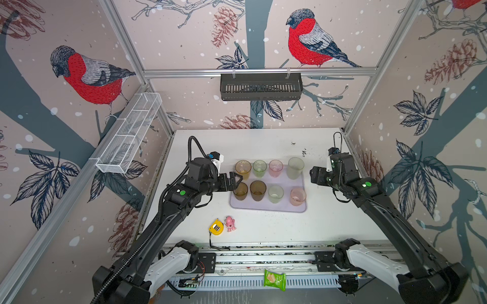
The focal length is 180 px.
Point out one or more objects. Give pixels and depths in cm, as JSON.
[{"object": "pale green frosted glass", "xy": [295, 165], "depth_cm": 93.1}, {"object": "pink clear glass", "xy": [276, 167], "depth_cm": 101.9}, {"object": "green clear glass", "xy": [259, 167], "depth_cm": 100.2}, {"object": "pink toy figure", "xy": [229, 222], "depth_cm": 83.0}, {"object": "yellow tape measure", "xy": [216, 227], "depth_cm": 81.6}, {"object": "green snack packet", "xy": [270, 277], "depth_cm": 69.6}]
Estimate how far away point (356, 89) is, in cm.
105.1
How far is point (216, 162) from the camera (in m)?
0.68
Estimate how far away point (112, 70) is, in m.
0.77
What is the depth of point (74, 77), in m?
0.61
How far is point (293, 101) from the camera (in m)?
1.12
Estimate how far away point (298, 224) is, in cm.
85.3
